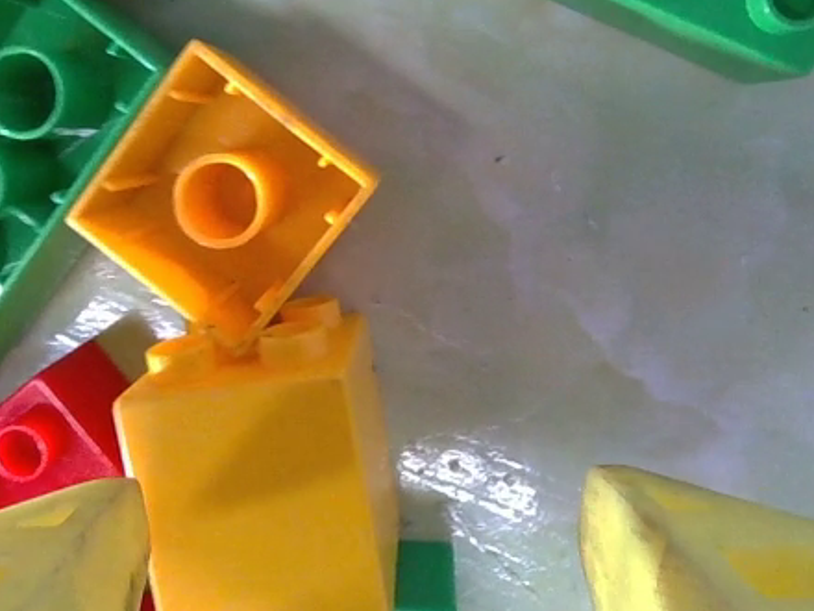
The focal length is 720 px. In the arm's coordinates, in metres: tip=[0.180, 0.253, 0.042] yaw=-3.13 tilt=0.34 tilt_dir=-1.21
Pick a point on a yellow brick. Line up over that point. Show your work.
Yellow brick: pixel (261, 493)
Going straight down, the gripper lands at: (366, 491)
Offset right in the picture ≈ -0.014 m
Offset up in the picture ≈ -0.001 m
Picture right, in the arm's axes = (cos(yaw), sin(yaw)) = (cos(-3.13), sin(-3.13)) = (-1.000, -0.012)
Picture up, in the arm's axes = (-sin(yaw), cos(yaw)) = (0.012, -1.000)
Move = offset right × picture right + offset up × picture up = -0.014 × (-1.000, -0.012) + (-0.001) × (0.012, -1.000) = (0.014, 0.001) m
Target = tip + move = (0.180, 0.253) + (0.014, 0.001) = (0.194, 0.254) m
Distance to move = √(0.014² + 0.001²) = 0.014 m
Already lined up (within 0.02 m)? 0.014 < 0.02, so yes
